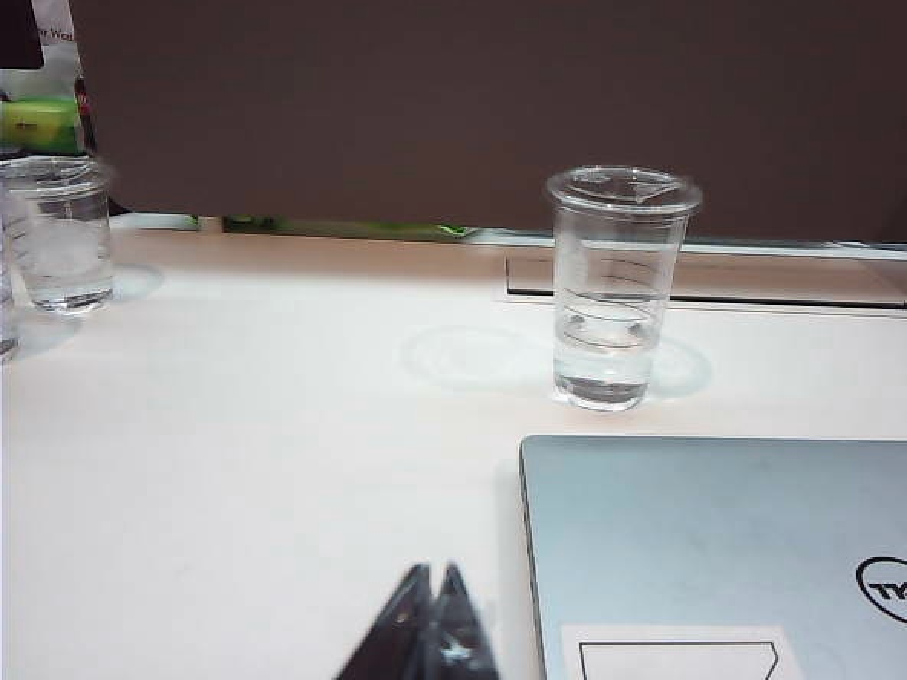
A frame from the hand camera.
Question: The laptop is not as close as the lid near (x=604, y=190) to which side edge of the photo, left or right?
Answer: Left

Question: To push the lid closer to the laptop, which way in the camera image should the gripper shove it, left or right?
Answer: Right

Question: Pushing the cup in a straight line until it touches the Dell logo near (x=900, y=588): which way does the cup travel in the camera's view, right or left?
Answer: Right

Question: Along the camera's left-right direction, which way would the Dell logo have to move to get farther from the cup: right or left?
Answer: Right

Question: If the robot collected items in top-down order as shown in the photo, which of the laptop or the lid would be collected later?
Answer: The laptop

